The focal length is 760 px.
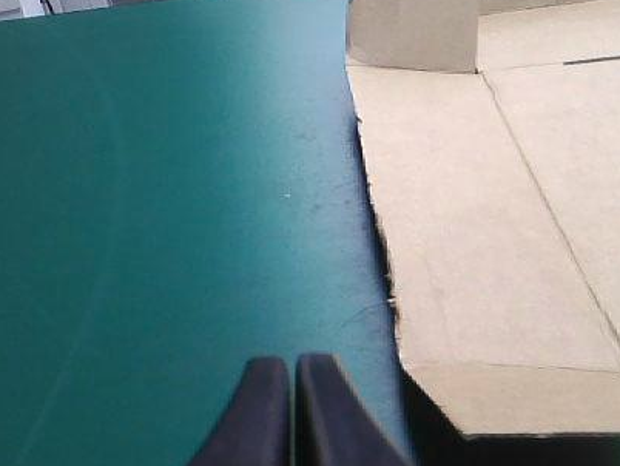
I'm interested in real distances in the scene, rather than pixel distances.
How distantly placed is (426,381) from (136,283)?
0.573 ft

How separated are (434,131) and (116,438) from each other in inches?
11.15

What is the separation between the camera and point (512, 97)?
0.526 m

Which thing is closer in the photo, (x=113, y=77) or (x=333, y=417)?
(x=333, y=417)

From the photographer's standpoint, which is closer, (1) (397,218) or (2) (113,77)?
(1) (397,218)

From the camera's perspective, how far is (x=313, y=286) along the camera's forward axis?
1.314 feet

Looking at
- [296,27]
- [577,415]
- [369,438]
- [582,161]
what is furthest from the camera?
[296,27]

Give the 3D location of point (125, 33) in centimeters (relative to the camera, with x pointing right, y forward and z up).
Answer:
(-16.6, 67.9, 18.0)

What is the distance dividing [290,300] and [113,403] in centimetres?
10.1

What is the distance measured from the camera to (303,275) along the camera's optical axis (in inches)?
16.06

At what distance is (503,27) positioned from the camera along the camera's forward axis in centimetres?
60.8

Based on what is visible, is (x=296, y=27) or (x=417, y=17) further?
(x=296, y=27)

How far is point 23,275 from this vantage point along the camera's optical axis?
0.431 metres

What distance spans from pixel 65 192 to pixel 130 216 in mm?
59

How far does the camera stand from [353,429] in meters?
0.093

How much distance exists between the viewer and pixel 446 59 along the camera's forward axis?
548 mm

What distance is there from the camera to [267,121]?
0.536 m

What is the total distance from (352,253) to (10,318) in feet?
0.611

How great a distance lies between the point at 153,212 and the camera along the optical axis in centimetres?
46.7

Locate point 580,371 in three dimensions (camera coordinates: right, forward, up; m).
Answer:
(0.118, 0.342, -0.060)

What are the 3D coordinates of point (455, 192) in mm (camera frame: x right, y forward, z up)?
(86, 451, 24)

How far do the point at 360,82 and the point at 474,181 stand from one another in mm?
138

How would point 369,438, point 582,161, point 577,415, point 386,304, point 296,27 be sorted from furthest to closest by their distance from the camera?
point 296,27
point 582,161
point 386,304
point 577,415
point 369,438
